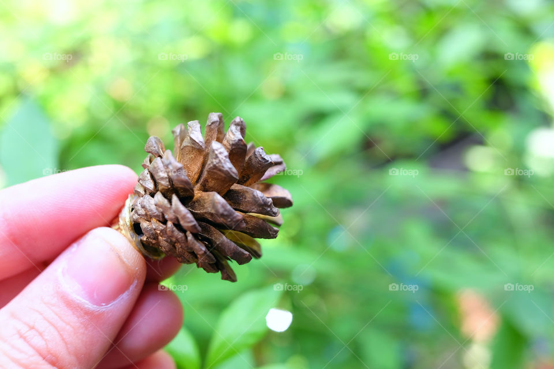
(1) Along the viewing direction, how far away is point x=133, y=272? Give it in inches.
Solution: ~4.6 inches
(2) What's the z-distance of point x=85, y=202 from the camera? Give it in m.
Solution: ~0.130 meters
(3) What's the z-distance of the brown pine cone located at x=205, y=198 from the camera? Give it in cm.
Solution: ~10.5 centimeters
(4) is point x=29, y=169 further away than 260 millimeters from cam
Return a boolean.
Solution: False
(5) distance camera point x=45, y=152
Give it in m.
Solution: ~0.148 meters
